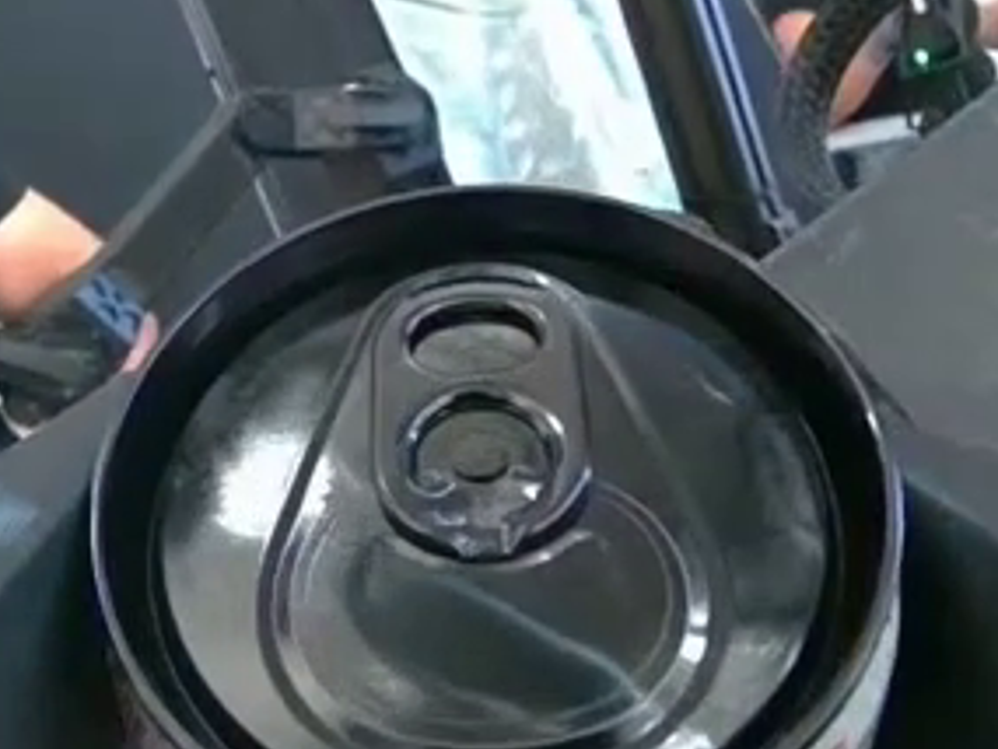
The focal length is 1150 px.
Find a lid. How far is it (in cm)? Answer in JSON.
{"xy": [491, 512], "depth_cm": 8.0}
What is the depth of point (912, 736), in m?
0.08
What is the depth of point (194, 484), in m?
0.09
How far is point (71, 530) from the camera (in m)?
0.08
